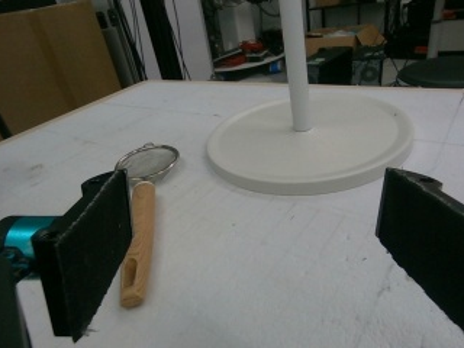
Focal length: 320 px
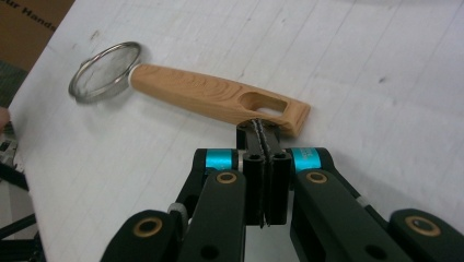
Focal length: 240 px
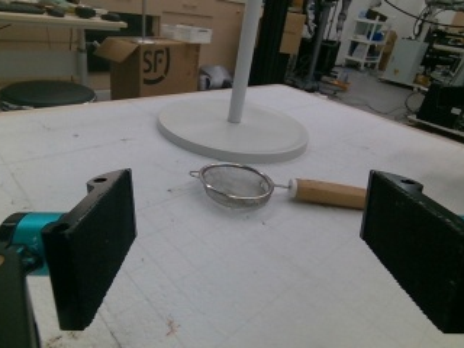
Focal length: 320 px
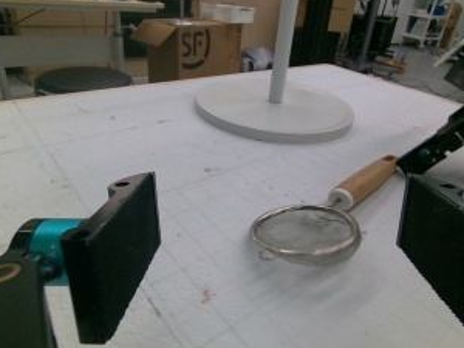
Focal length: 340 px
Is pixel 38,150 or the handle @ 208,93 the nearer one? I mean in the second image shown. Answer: the handle @ 208,93
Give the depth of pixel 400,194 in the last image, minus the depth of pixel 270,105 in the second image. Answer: 18.4cm
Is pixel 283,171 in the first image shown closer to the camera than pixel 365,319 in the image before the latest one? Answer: no
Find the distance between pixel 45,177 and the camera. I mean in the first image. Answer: about 37.8cm
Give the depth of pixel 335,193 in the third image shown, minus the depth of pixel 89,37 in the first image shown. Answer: -150.8cm
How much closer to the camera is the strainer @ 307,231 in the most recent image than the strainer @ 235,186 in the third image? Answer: 7.3cm
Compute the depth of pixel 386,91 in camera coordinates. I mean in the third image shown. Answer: about 392.4cm
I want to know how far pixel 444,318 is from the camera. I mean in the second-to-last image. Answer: about 7.2cm
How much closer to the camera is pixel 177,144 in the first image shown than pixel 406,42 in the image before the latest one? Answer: 375.5cm
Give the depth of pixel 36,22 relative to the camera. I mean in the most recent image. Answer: about 201.0cm
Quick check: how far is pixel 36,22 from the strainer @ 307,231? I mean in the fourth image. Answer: about 232.9cm
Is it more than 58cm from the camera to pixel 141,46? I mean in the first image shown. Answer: yes
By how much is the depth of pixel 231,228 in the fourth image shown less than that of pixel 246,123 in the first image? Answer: 13.5cm
